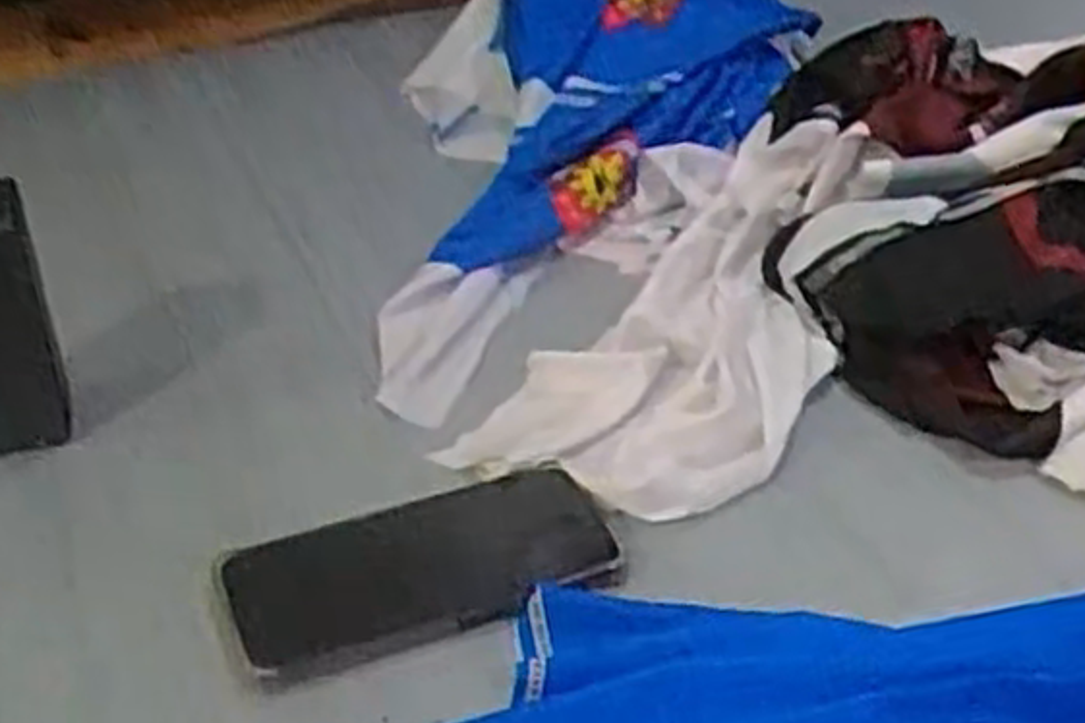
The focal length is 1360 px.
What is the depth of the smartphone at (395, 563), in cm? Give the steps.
Edges: (231, 623), (606, 517)
True size across the line of sight ≈ 17.6 cm
Size in the image = √((606 - 231)² + (623 - 517)²) = 390 px
Depth = focal length · true size / size in the image = 1360 · 17.6 / 390 = 61.4 cm
